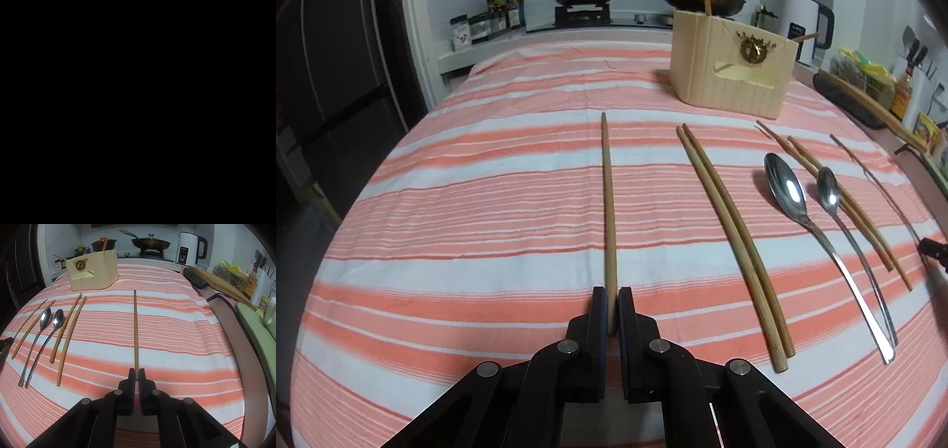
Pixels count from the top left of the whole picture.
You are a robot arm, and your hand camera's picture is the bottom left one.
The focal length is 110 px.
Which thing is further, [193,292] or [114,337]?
[193,292]

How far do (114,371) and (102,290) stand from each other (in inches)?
10.01

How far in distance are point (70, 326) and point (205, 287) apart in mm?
353

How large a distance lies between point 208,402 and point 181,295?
10.13 inches

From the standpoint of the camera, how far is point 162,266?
0.487 metres

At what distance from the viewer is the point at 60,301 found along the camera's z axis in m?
0.253

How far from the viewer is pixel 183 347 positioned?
149 millimetres

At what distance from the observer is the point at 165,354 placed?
0.142 meters

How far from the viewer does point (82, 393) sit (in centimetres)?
10.5

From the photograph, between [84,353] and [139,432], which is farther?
[84,353]

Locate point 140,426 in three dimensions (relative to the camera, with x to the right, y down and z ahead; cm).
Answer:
(0.4, 8.6, 8.6)

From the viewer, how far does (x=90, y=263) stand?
0.218 metres

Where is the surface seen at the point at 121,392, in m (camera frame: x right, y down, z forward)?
(-0.011, 0.036, 0.070)

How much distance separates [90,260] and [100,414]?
0.336 metres

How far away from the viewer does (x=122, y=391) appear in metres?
0.072

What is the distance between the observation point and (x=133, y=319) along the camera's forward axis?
189mm

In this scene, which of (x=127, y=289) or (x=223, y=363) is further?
(x=127, y=289)
